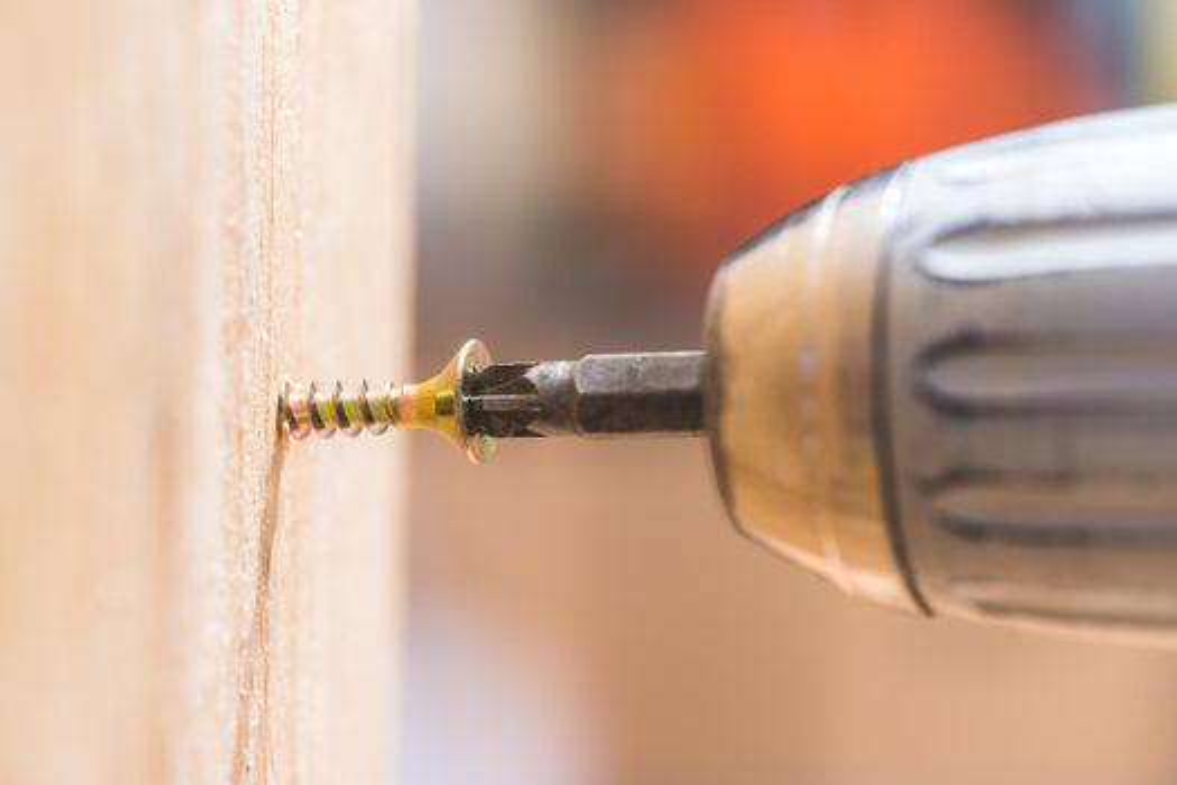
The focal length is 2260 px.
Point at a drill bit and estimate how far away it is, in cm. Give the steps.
Pixel: (512, 400)
Opposite edges: (283, 413), (700, 391)
Apparent span = √((700 - 283)² + (413 - 391)²) = 418 px
Physical span ≈ 1.9 cm
Distance = focal length × physical span / apparent span = 2260 × 1.9 / 418 = 10.3 cm
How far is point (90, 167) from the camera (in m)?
0.083
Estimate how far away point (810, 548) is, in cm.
9.6
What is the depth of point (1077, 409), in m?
0.090
